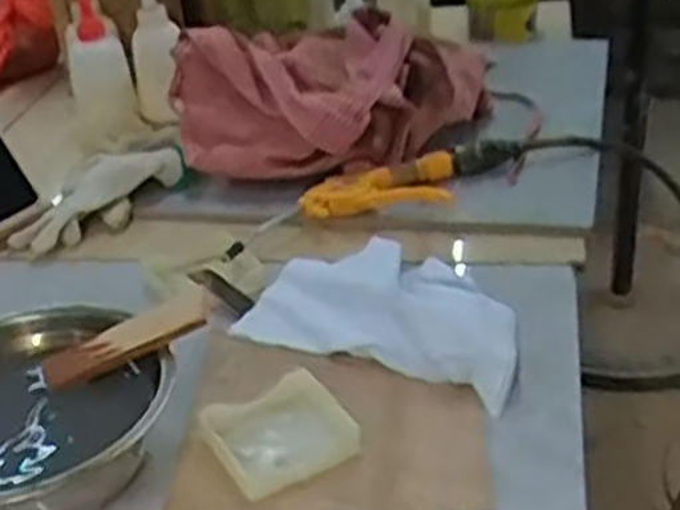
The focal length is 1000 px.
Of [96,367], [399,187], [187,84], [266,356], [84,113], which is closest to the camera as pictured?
[96,367]

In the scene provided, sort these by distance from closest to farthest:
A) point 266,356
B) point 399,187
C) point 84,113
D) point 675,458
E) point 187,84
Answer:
point 266,356
point 399,187
point 187,84
point 84,113
point 675,458

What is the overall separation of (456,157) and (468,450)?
349mm

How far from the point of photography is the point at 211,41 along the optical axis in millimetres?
907

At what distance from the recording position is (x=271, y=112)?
0.875 meters

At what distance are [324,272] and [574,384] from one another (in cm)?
18.8

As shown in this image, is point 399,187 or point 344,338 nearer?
point 344,338

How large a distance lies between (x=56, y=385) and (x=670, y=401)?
4.394 feet

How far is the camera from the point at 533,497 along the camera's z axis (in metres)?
0.546

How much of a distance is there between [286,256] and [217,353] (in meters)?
0.115

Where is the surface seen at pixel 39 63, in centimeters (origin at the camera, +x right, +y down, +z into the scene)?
(-37.4, -23.9, 123.0)

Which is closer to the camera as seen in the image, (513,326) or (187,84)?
(513,326)

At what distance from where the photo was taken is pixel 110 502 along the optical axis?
1.897 ft

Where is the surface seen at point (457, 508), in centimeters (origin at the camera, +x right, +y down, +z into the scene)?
(6.4, 13.8, 55.0)

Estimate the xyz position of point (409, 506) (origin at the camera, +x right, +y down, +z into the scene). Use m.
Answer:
(0.038, 0.138, 0.554)

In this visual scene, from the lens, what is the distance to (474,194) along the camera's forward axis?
0.894 metres

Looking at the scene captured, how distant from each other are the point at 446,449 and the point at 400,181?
1.028ft

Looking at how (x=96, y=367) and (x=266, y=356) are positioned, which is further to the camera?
(x=266, y=356)

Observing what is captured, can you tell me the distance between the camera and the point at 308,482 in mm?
568

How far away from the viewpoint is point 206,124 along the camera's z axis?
91.6cm

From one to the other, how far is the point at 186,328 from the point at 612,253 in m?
1.325

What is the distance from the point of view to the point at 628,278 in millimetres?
1895

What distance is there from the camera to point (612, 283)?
1.884 m
